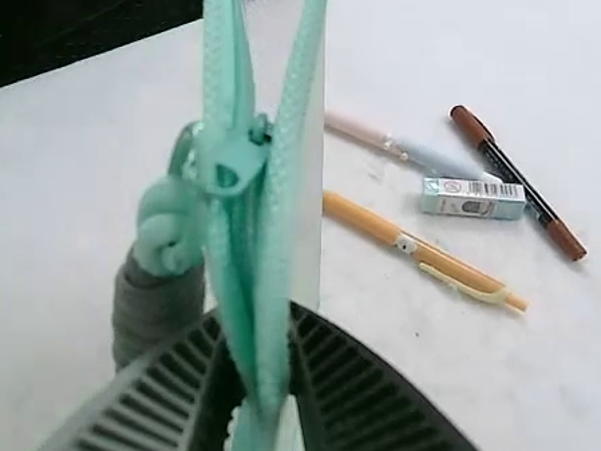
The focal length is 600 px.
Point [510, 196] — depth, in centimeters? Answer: 36.4cm
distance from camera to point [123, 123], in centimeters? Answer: 42.2cm
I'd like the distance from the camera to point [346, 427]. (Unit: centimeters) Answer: 9.3cm
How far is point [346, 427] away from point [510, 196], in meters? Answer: 0.299m
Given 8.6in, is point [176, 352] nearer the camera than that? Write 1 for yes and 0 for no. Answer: 1
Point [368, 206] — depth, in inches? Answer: 14.8in
